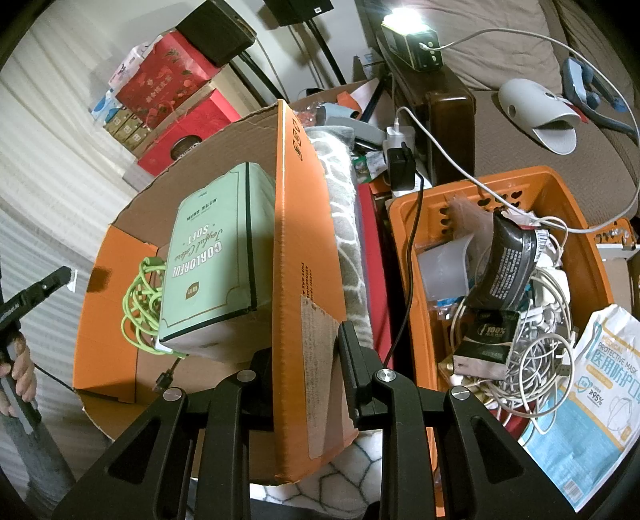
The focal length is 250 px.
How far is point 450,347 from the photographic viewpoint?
234 millimetres

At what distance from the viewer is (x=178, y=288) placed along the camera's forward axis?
0.133 metres

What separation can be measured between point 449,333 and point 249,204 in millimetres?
243

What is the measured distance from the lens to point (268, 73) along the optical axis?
0.734 metres

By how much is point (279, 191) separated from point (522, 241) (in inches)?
7.93

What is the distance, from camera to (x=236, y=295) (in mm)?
114

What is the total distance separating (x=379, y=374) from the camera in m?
0.077

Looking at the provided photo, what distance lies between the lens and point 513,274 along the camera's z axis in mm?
166

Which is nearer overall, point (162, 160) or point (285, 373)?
point (285, 373)

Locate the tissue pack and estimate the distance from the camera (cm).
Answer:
(212, 256), 13.0 cm

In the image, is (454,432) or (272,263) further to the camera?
(272,263)

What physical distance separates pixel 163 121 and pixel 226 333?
761 mm

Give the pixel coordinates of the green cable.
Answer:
(140,304)

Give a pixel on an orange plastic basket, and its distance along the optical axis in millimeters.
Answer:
(433, 217), 265 millimeters

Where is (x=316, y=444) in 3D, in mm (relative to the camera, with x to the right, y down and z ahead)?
(1, 67, 76)

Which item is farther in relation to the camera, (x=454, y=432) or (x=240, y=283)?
(x=240, y=283)

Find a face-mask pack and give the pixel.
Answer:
(592,392)

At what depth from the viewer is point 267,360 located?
0.292 ft

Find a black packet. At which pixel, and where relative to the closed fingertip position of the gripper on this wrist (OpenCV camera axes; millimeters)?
[508,260], offset (169, -42, 38)

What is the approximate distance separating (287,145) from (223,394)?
0.129m

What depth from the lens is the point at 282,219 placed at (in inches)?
3.91

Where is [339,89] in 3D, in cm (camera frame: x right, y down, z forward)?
(7.4, -51.0, 57.3)
